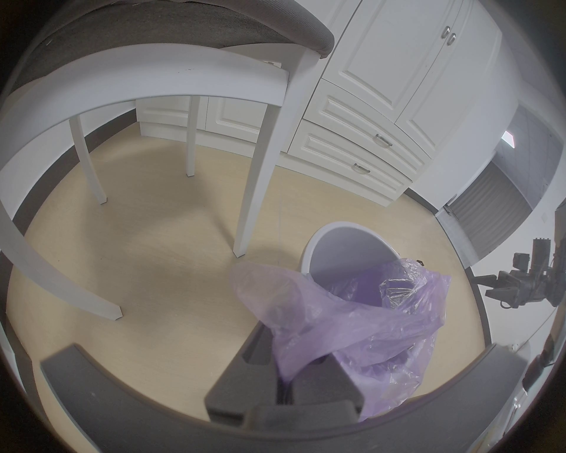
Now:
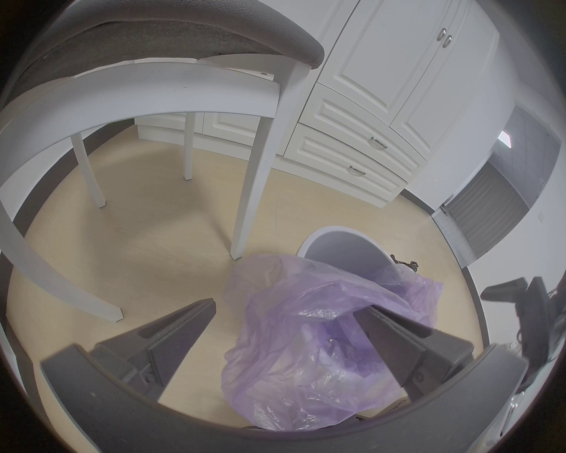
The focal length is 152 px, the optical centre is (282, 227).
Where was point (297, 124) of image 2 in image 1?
[301, 120]
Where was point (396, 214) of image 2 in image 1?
[400, 213]
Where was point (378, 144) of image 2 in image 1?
[383, 141]
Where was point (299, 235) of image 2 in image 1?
[303, 232]
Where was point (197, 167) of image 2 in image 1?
[199, 163]
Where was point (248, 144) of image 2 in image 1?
[252, 141]
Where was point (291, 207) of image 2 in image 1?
[296, 204]
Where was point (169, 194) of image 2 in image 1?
[171, 190]
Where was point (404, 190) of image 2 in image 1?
[408, 189]
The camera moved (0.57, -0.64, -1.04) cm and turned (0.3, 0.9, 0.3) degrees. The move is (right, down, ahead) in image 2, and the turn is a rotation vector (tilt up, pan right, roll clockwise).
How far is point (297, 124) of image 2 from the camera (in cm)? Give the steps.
In image 1: (301, 120)
Lens distortion: too large to triangulate
Estimated depth ≈ 58.0 cm
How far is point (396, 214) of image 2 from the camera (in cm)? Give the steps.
In image 1: (400, 213)
Lens distortion: too large to triangulate
Estimated depth ≈ 105.7 cm
